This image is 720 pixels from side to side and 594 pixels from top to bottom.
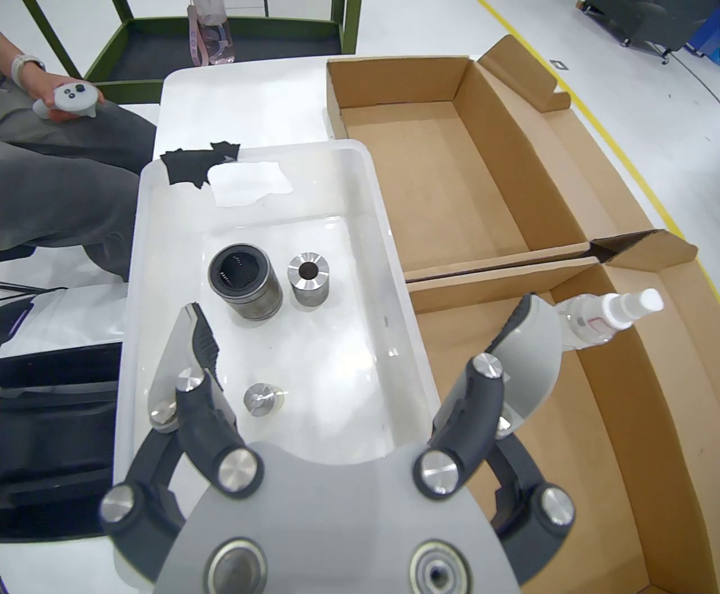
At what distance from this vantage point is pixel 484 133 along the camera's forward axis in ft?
1.205

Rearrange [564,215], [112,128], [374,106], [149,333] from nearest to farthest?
[149,333], [564,215], [374,106], [112,128]

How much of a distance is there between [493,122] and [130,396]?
1.574ft

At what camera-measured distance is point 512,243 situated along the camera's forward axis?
0.327m

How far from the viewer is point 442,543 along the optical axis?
0.047 meters

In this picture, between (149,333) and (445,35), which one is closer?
(149,333)

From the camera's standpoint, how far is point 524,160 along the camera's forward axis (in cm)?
31.4

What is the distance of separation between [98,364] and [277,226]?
51.7cm

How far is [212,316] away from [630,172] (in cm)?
208.8

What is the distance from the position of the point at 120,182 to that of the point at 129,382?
1.510 feet

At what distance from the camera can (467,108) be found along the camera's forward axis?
39.0 centimetres

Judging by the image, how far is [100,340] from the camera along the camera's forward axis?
469 millimetres

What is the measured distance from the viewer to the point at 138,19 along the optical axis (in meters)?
0.712

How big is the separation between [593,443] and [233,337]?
0.378 m

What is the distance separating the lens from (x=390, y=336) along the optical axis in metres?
0.223

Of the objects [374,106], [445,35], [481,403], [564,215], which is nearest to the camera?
[481,403]

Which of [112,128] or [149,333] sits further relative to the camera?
[112,128]

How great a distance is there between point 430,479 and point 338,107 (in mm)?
362

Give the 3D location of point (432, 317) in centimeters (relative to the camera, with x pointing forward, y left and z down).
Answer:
(28.6, -8.7, 3.3)

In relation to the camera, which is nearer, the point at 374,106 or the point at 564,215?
the point at 564,215

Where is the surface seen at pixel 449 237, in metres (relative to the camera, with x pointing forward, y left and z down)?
(0.326, -0.121, -0.060)

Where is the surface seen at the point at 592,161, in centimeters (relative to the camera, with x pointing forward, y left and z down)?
(42.1, -40.9, -21.1)

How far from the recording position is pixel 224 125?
0.379 m
